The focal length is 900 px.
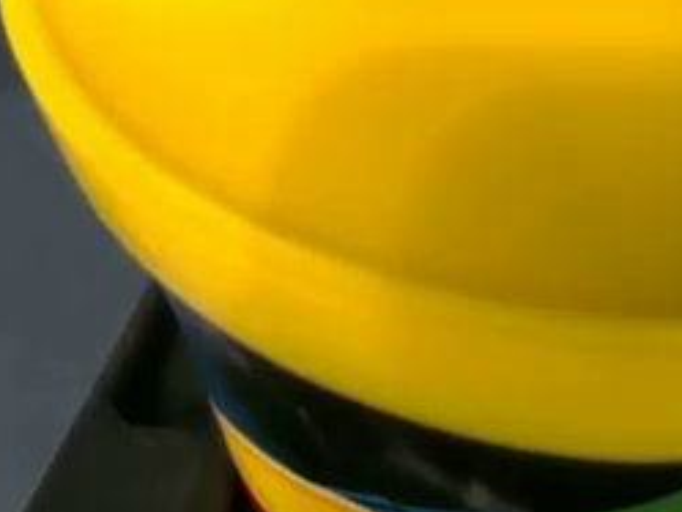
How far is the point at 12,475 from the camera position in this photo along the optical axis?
0.243m

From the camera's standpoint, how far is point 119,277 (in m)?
0.277

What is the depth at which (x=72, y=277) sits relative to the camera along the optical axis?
0.276 m

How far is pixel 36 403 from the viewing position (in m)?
0.255
